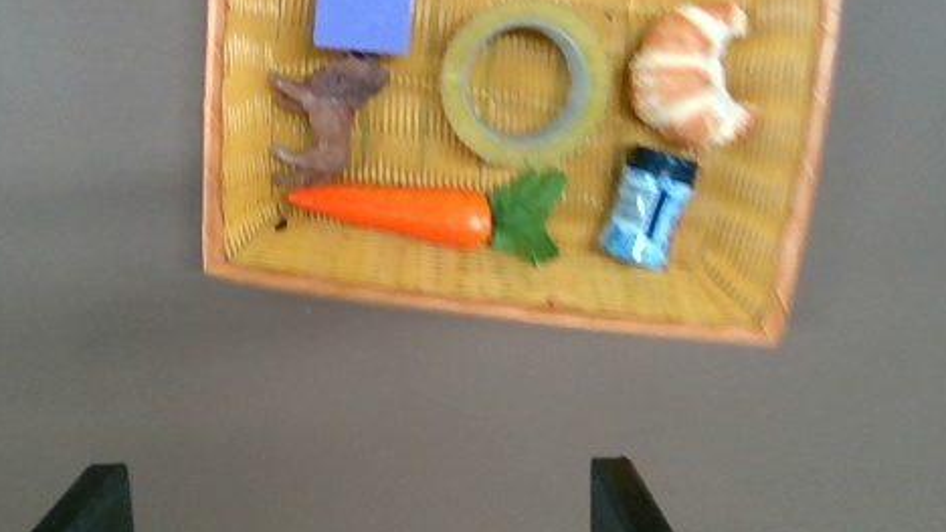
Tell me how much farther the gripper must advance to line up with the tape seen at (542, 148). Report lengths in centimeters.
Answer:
roughly 38.1 centimeters
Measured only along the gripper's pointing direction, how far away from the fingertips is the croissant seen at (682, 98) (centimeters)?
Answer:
roughly 35.6 centimeters
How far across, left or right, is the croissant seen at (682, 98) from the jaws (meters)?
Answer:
right 0.189 meters
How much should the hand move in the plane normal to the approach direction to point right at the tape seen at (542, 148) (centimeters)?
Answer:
right 10.2 centimeters, up 4.2 centimeters
